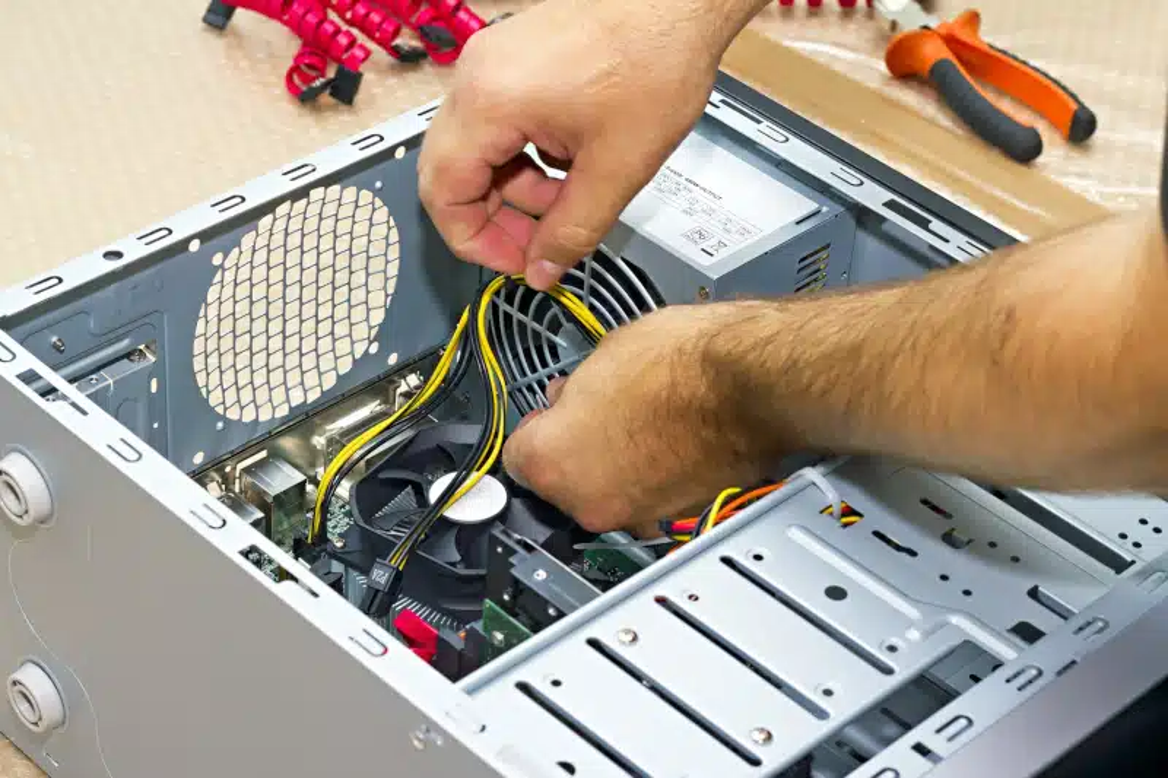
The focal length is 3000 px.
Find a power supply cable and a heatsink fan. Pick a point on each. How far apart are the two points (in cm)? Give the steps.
Power supply cable: pixel (422, 407), depth ~ 130.9 cm
Heatsink fan: pixel (457, 529), depth ~ 122.8 cm
Difference in the image plane ~ 5.3 cm
Depth difference = 130.9 - 122.8 = 8.1 cm
Total distance = sqrt(difference in the image plane**2 + depth difference**2) = sqrt(5.3**2 + 8.1**2) = 9.7 cm
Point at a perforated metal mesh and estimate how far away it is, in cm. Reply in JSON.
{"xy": [295, 302], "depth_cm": 127.0}
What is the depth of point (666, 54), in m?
1.21
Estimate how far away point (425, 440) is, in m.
1.29
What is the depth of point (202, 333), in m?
1.24
